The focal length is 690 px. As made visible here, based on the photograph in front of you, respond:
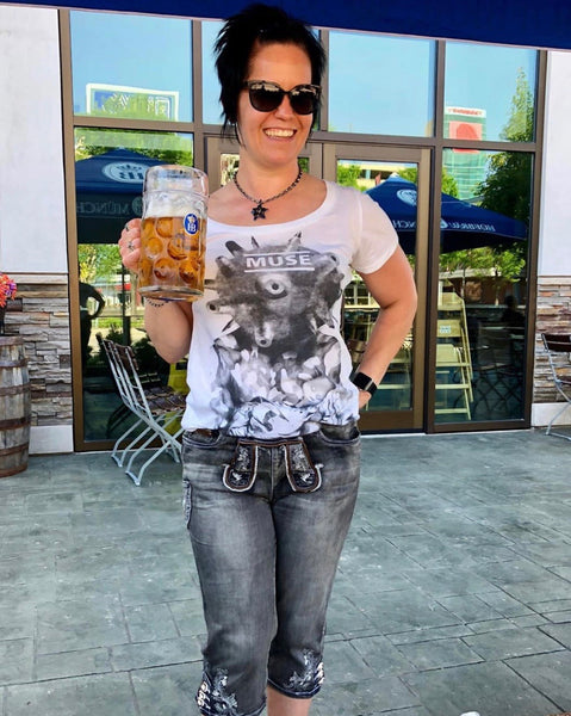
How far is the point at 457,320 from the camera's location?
20.9 ft

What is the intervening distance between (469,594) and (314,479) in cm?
192

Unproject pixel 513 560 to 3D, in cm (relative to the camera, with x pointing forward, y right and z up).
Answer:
(342, 113, -100)

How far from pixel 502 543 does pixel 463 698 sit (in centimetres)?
150

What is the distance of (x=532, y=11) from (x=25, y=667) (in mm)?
2825

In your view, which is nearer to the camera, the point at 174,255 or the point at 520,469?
the point at 174,255

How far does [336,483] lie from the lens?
1478mm

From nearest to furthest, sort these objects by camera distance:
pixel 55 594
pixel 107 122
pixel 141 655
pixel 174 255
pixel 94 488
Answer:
1. pixel 174 255
2. pixel 141 655
3. pixel 55 594
4. pixel 94 488
5. pixel 107 122

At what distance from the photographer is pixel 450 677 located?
2385 millimetres

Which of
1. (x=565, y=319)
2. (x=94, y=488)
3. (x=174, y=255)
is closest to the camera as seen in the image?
(x=174, y=255)

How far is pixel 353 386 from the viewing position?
61.8 inches

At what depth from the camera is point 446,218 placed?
20.4 feet

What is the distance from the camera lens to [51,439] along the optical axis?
18.0 ft

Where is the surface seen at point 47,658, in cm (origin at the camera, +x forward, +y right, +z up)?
(249, -86, -108)

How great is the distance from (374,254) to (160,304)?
0.50 meters

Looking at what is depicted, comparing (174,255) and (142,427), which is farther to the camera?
(142,427)

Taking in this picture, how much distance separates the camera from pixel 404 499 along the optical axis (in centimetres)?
438

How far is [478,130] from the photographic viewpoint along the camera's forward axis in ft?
20.4

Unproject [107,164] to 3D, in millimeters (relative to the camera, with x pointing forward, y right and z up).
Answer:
(5512, -1418, 1546)

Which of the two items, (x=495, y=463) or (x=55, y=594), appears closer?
(x=55, y=594)

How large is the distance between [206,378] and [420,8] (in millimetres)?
1536

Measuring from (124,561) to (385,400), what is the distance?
3.40 metres

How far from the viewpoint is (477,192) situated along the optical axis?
6297 mm
